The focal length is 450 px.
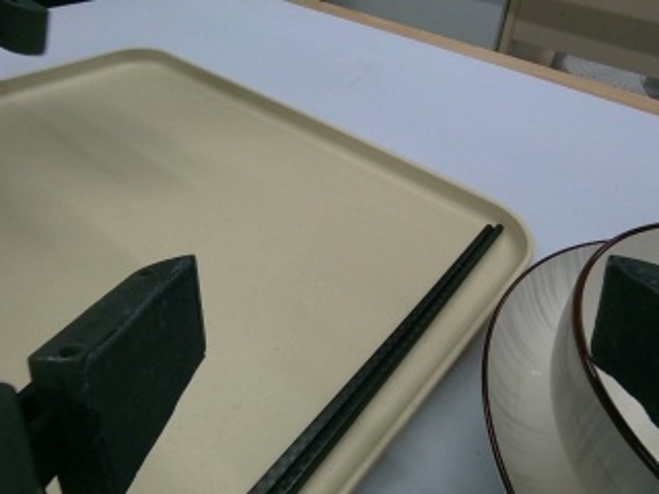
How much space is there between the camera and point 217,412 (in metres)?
0.162

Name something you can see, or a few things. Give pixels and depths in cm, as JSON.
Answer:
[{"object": "chopsticks", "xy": [375, 375], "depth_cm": 17.0}]

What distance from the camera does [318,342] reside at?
184mm

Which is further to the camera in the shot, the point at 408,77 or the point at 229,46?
the point at 229,46

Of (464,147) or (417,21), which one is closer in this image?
(464,147)

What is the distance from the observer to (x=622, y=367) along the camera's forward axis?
8.3 centimetres

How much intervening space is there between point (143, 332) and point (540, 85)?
1.369 feet

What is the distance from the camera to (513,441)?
0.139 meters

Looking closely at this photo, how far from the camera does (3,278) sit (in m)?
0.212

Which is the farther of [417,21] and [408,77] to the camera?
[417,21]

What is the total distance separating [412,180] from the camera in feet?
0.871

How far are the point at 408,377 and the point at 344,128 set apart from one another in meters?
0.205

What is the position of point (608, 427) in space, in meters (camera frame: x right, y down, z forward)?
(0.057, 0.037, 0.087)

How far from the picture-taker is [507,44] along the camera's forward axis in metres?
1.345

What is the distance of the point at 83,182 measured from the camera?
0.881 ft

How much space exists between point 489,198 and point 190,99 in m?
0.238

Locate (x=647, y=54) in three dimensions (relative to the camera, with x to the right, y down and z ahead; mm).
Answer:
(852, -516, 1136)

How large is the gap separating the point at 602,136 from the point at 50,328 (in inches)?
14.24
